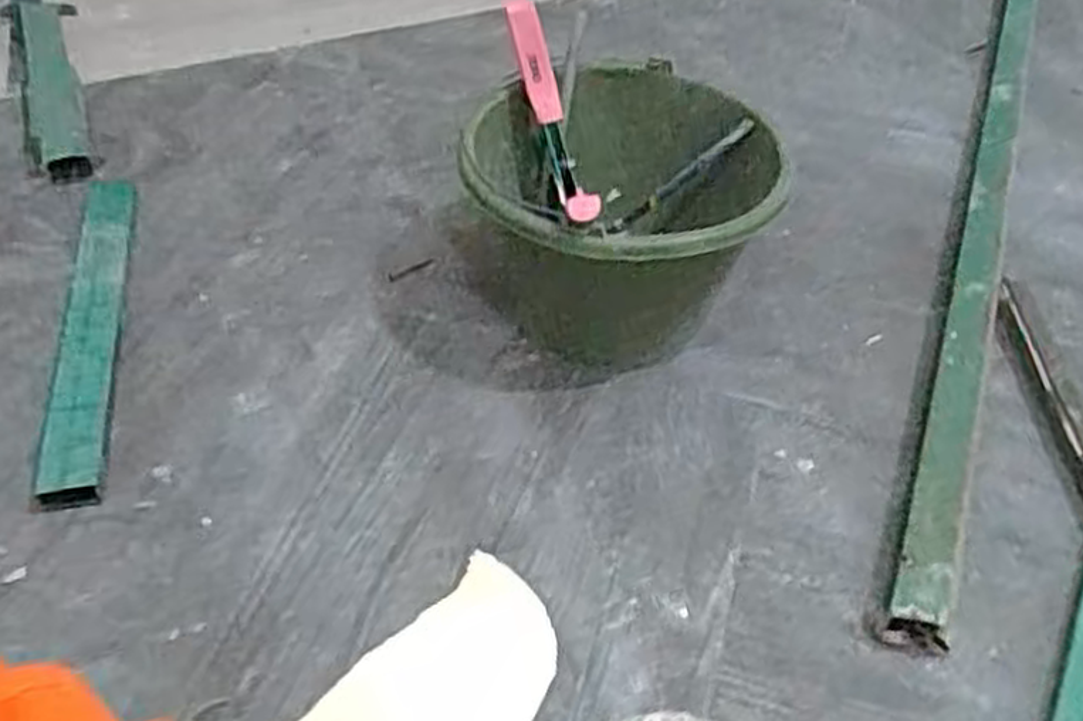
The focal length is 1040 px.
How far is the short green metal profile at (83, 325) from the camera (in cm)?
82.4
